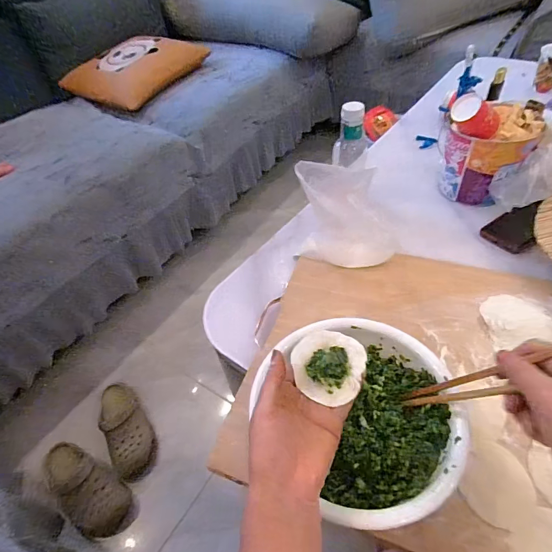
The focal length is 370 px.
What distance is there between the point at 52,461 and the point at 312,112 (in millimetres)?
1662

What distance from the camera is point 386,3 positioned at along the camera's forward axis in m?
1.581

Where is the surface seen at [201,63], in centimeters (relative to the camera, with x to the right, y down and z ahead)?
(-31.4, -90.0, 156.4)

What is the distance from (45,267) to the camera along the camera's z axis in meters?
1.024

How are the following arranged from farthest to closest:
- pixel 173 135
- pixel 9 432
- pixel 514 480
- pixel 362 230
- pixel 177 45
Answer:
pixel 177 45 → pixel 173 135 → pixel 9 432 → pixel 362 230 → pixel 514 480

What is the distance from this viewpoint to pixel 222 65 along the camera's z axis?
1.554 m

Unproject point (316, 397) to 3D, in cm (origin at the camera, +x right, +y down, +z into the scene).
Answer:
(3.8, 11.5, 34.9)

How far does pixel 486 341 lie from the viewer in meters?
0.517

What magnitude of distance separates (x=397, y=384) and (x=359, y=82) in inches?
66.00

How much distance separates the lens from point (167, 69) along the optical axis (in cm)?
146.4

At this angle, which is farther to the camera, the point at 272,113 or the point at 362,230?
the point at 272,113

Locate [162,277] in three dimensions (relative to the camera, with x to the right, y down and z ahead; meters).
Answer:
(-0.418, 0.005, 1.362)

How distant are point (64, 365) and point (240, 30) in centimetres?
155.6

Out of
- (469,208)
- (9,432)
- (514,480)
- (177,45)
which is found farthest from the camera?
(177,45)

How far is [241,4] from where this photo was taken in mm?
1601

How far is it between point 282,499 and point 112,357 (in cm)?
115.0

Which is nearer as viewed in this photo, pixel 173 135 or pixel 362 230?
pixel 362 230

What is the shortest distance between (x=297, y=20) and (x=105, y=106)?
0.870 m

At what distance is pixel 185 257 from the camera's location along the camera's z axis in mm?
1414

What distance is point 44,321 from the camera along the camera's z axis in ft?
3.508

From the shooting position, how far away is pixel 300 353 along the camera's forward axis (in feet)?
1.195

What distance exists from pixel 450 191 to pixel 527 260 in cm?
21.6
